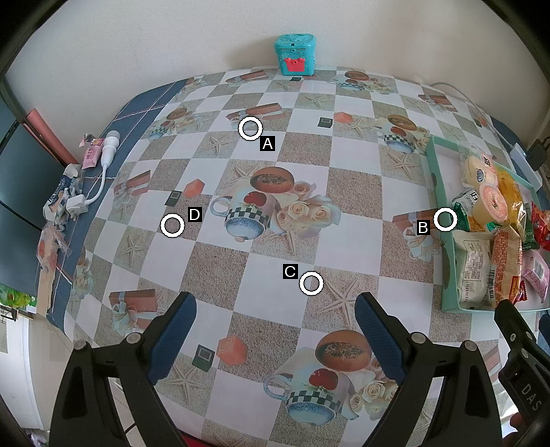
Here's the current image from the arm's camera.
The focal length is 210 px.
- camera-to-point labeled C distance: 0.19 m
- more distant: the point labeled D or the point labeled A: the point labeled A
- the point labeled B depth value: 0.17 m
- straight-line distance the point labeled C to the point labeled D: 0.18 m
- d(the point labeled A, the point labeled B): 0.29 m
